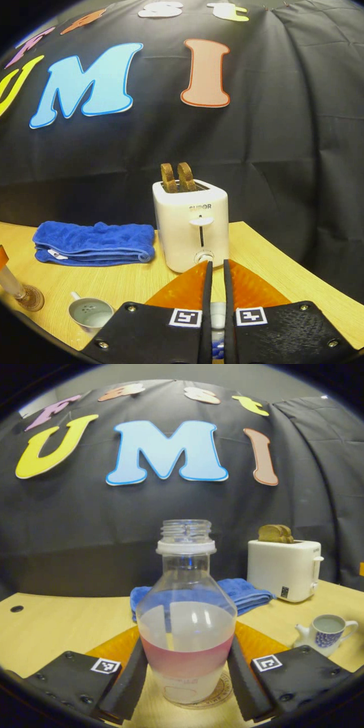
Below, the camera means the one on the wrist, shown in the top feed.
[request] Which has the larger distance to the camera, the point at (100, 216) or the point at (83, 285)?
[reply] point at (100, 216)
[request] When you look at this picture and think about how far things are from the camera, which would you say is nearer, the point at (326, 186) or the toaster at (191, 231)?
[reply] toaster at (191, 231)
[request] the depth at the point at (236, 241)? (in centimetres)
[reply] 40.3
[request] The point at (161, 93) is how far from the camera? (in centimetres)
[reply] 44.1
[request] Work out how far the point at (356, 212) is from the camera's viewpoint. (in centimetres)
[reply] 27.1
